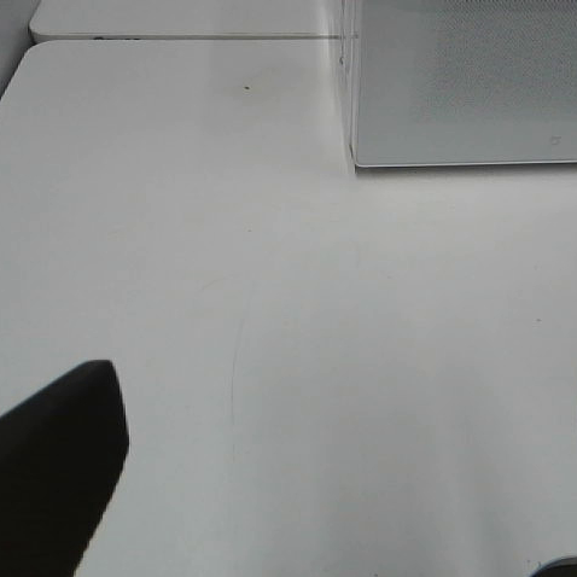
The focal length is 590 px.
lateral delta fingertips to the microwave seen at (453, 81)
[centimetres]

8.3 centimetres to the right

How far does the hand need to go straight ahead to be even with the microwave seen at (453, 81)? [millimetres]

392 millimetres

